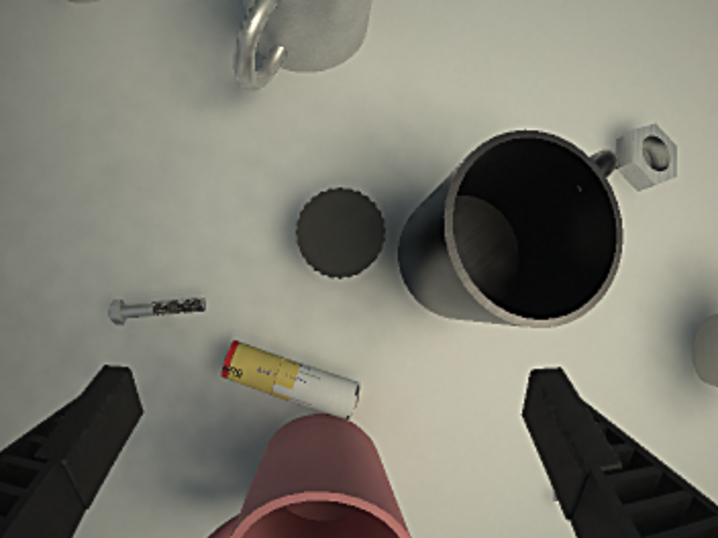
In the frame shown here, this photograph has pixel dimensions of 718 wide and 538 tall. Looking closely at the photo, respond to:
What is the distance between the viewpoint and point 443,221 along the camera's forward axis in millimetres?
159

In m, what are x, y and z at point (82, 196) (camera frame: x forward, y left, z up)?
(0.250, 0.167, 0.042)

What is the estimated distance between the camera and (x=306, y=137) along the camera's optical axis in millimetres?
262

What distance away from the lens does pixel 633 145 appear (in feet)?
0.84

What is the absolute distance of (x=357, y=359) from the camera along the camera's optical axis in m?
0.26

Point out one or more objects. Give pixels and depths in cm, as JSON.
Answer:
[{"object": "nut", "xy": [655, 151], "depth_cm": 27.1}, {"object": "cap", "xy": [339, 233], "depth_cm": 23.5}, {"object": "bolt", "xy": [154, 308], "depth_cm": 23.9}, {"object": "battery", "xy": [290, 380], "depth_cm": 23.1}]

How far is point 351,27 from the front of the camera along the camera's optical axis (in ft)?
0.76

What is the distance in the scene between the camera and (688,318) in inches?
10.72

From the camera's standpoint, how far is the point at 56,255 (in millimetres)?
246

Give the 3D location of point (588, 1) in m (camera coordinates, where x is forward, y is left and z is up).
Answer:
(0.285, -0.171, 0.202)

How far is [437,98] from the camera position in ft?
0.88
